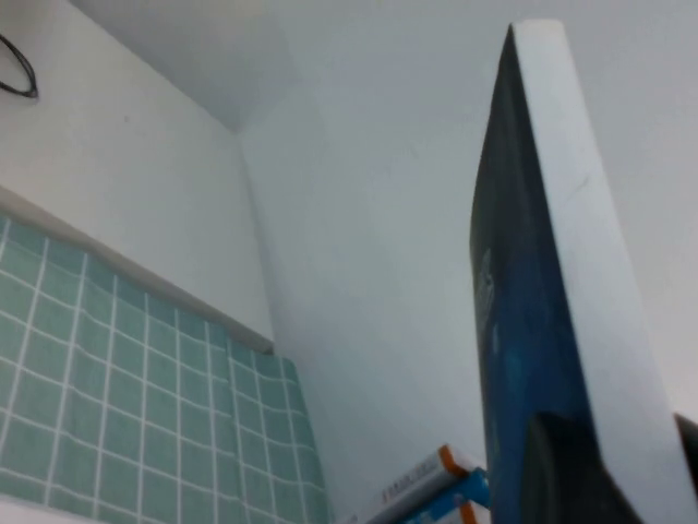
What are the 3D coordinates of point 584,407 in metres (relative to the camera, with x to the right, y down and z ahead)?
(0.037, 0.021, 0.102)

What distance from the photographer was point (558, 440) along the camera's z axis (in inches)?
3.84

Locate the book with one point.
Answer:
(524,274)

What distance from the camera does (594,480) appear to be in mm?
87

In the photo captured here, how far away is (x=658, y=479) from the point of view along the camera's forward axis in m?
0.094

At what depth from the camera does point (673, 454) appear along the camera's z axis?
0.096m

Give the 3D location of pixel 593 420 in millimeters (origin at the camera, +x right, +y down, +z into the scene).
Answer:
(38, 22, 99)

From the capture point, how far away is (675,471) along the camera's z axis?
9.5cm

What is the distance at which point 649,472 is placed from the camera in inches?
3.70

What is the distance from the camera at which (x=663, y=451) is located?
3.77 inches

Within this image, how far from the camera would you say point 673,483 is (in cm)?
9.4
